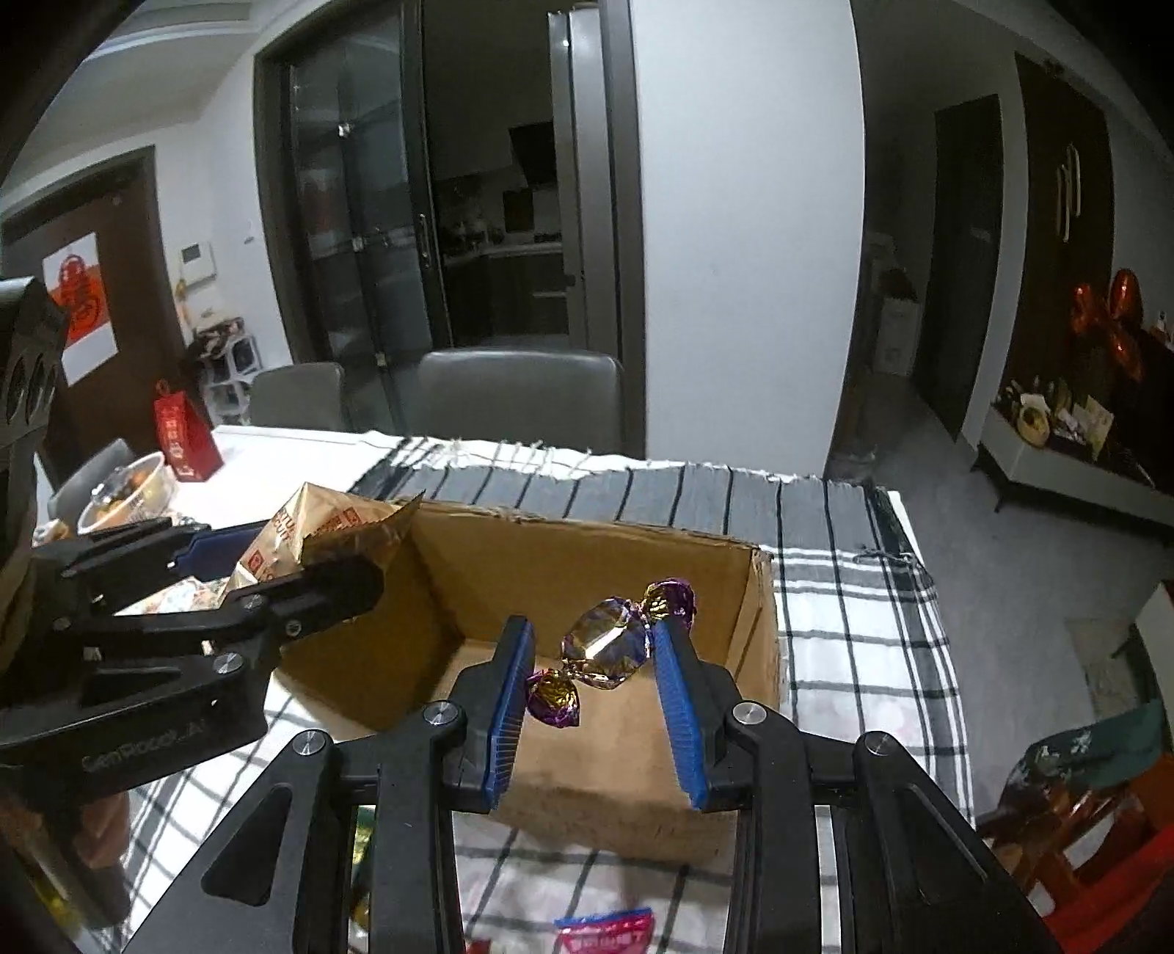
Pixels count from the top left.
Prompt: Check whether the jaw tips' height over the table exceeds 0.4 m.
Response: no

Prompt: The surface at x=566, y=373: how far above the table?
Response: 0.082 m

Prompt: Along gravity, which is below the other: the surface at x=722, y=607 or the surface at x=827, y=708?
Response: the surface at x=827, y=708

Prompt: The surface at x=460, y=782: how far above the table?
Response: 0.236 m

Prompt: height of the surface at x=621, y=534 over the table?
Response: 0.148 m

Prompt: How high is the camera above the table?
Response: 0.312 m

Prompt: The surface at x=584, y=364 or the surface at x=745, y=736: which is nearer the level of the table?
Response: the surface at x=584, y=364

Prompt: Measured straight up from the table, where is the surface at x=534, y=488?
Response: 0.000 m

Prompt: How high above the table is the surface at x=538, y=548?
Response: 0.130 m

